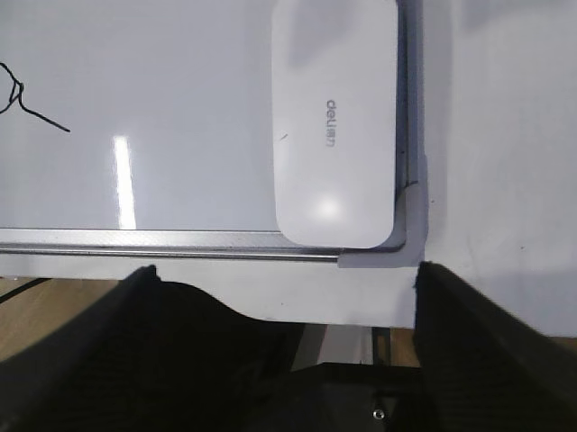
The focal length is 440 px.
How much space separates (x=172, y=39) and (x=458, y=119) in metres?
0.17

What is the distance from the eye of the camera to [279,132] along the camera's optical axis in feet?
0.73

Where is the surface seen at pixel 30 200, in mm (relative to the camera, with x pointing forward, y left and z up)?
(297, 173, 0)

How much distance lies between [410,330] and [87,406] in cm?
22.4

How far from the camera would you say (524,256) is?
0.25 m

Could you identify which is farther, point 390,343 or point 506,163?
point 390,343

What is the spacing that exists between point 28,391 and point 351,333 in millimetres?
235

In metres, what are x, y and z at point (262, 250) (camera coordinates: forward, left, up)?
(0.265, 0.017, -0.031)

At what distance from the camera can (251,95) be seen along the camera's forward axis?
25.4 centimetres

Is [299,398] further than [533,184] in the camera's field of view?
Yes

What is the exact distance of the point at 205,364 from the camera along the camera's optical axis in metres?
0.30

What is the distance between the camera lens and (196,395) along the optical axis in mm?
302

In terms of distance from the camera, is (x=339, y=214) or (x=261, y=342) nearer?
(x=339, y=214)

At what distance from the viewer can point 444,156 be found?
245 mm

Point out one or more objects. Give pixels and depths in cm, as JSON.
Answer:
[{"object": "eraser", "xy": [335, 126], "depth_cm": 21.5}]

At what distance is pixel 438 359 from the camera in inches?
4.12

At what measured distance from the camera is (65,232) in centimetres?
29.4

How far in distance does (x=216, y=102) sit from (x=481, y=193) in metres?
0.16
